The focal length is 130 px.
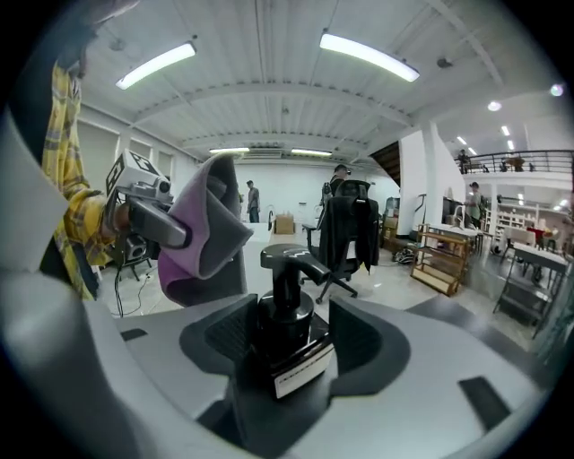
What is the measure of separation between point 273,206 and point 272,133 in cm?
244.0

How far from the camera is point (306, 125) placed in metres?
2.721

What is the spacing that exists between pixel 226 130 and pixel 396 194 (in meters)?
6.211

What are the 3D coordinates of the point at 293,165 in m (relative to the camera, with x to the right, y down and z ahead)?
(0.126, -2.327, 4.543)

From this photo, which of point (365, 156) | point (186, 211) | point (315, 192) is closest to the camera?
point (186, 211)

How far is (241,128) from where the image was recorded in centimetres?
281.2

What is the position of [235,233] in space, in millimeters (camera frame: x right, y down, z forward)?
(-53, 3, 125)

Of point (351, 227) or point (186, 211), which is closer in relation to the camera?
point (186, 211)

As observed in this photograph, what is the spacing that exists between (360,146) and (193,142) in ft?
15.813

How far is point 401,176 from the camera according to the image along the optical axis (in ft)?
8.045

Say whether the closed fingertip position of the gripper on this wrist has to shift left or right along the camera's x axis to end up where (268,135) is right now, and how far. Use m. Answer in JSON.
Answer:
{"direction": "left", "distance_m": 0.568}

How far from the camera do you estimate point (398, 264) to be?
6.728 ft

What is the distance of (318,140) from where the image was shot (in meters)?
3.240

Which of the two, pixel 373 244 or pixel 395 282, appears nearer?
pixel 373 244

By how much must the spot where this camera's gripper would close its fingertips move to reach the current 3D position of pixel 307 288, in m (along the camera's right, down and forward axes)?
(0.205, 0.619, 1.394)

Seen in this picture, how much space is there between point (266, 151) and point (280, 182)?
3.756 ft

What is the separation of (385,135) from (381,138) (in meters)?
0.144

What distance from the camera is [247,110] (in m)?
2.140

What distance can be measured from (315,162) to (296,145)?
946mm

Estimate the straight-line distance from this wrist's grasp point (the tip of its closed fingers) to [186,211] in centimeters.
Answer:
11.8

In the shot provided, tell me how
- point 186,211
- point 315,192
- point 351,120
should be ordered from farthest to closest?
1. point 315,192
2. point 351,120
3. point 186,211

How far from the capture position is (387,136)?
2.388 metres

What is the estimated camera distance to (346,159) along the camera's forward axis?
425.5 centimetres

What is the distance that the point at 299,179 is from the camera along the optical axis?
4.646 meters

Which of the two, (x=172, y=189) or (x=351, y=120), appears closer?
(x=351, y=120)

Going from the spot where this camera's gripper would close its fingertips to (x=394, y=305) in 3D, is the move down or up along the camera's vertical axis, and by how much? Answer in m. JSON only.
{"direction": "down", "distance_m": 0.719}

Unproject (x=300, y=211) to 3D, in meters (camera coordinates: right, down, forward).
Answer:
(0.358, -0.712, 4.885)
